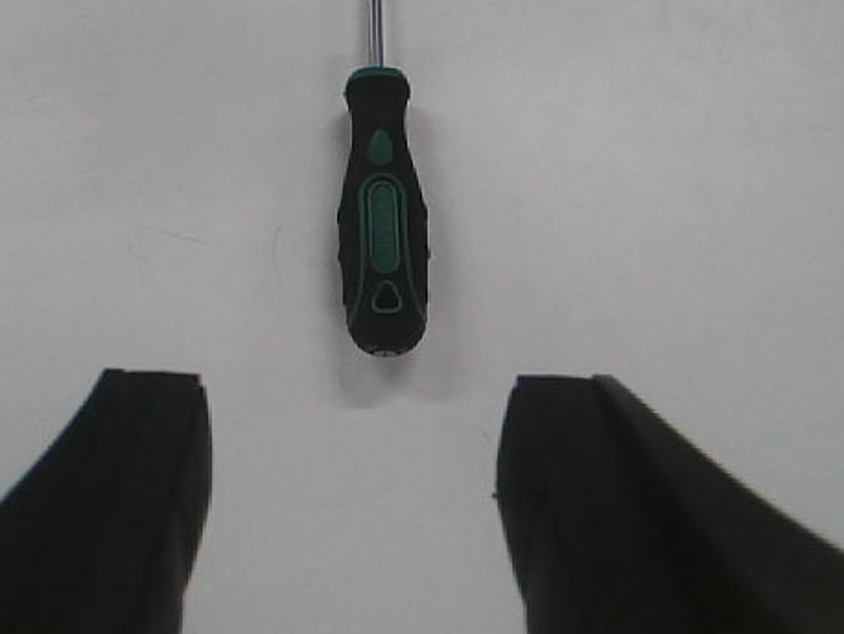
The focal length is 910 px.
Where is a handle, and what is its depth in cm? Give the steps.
Pixel: (382, 209)
Edges: (375, 66), (388, 354)
Apparent size = sqrt((388 - 375)^2 + (354 - 66)^2) = 288 px
Real size: about 10.7 cm
Distance = focal length * real size / apparent size = 910 * 10.7 / 288 = 33.8 cm
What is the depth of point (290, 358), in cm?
32.1
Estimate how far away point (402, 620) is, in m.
0.285
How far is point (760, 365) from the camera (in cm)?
31.2
